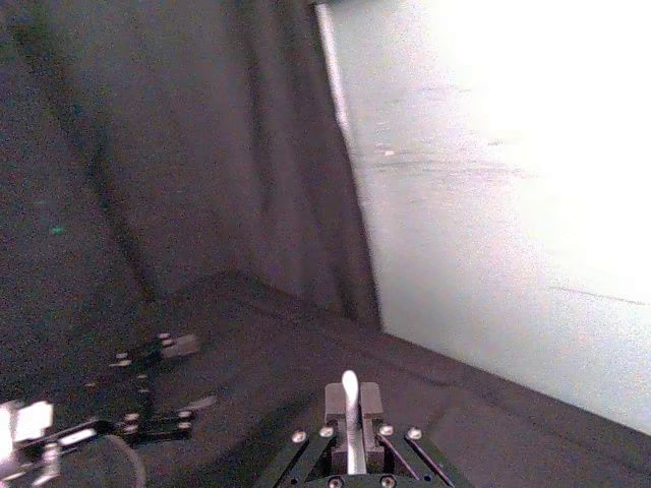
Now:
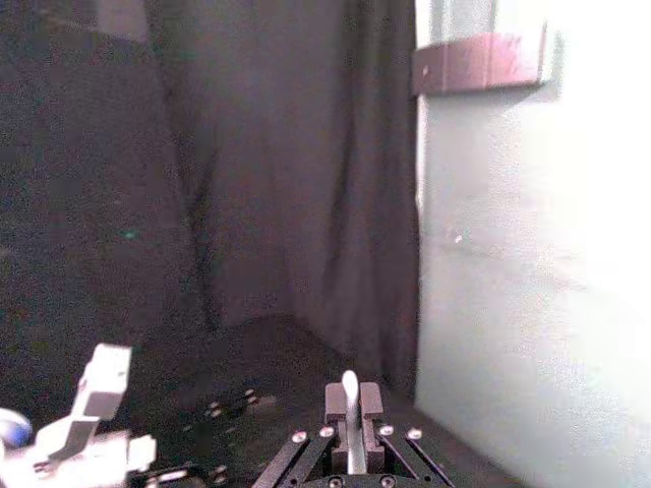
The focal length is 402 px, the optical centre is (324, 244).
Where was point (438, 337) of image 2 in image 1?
[391, 261]
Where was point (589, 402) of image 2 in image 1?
[542, 287]
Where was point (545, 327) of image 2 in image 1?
[489, 223]
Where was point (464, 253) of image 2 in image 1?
[399, 167]
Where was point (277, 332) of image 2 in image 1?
[219, 290]
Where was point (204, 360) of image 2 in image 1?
[143, 332]
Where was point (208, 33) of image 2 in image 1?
out of view
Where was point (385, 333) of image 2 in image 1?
[337, 270]
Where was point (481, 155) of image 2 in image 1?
[393, 54]
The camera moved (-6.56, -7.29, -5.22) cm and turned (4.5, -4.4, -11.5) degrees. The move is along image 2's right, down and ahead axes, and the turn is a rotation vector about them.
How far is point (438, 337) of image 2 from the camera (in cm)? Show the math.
Match in image 1: (391, 261)
Lens distortion: small
Corrected for the turn = (391, 261) rotated by (-4.5, 4.4, 11.5) degrees = (416, 310)
Parallax in y = 310 - 337 = -27 px
Pixels from centre = 310 - 244 = 66 px
Depth = (focal length · move down - pixels from centre · move ahead) / parallax = (402 · (-7.29) - 66 · (-5.22)) / (-27) = (-2930.58 - (-344.52)) / (-27) = -2586.06 / (-27) = 95.8 cm
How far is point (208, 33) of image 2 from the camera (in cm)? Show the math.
Match in image 1: out of view, so can't triangulate
Depth by eye ≈ 70.0 cm
